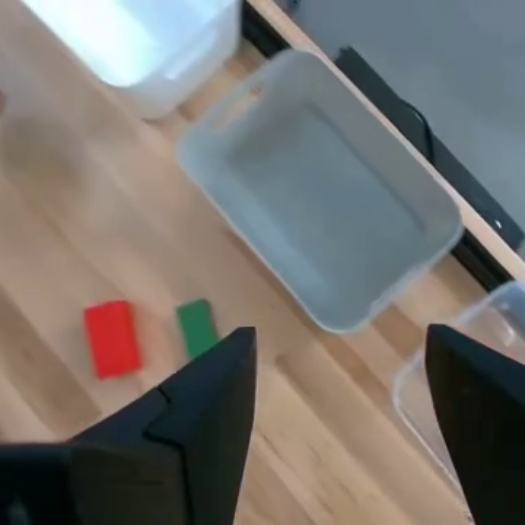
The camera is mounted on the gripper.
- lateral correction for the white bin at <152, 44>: Left by 6.3 inches
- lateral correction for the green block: Left by 4.0 inches
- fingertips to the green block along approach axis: 10.3 inches
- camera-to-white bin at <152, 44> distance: 18.0 inches
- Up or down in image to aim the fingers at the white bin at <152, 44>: Up
